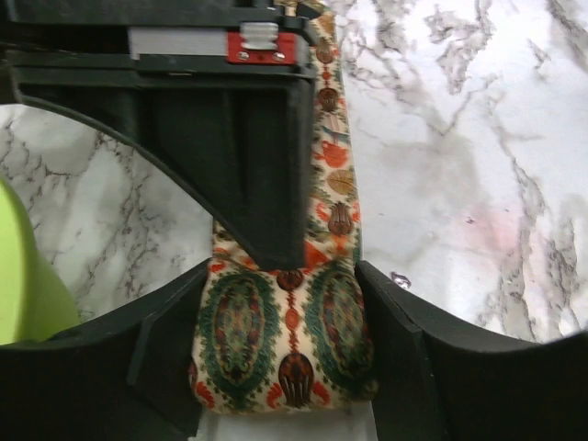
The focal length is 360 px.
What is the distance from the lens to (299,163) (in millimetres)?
121

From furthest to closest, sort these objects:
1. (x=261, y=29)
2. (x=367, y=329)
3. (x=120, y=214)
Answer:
(x=120, y=214) → (x=367, y=329) → (x=261, y=29)

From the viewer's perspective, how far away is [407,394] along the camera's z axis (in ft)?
0.278

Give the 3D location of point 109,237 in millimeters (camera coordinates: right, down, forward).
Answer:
(-88, 6, 168)

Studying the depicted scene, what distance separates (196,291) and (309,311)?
0.038 m

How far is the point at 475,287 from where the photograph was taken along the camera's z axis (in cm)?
16.5

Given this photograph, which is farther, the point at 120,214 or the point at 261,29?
the point at 120,214

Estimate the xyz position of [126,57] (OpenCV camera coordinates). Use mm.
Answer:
(-52, -51, 109)

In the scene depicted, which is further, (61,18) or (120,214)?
(120,214)

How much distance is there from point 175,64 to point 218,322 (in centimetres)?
7.9

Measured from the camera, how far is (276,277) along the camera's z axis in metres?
0.130

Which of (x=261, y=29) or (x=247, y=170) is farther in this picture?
(x=247, y=170)

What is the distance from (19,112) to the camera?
0.194 m

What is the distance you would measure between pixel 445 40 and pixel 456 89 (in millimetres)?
40

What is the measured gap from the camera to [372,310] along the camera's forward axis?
0.374 ft

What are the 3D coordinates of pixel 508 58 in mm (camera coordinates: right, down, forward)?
(132, -104, 222)

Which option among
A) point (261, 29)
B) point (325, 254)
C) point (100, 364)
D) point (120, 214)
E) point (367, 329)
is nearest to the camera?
point (100, 364)

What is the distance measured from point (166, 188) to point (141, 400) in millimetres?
115

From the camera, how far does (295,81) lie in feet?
0.346

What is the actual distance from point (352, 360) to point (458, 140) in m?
0.141

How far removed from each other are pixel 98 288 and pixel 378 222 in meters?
0.132

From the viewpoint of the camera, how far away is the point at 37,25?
0.351ft

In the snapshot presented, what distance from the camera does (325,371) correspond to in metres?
0.112
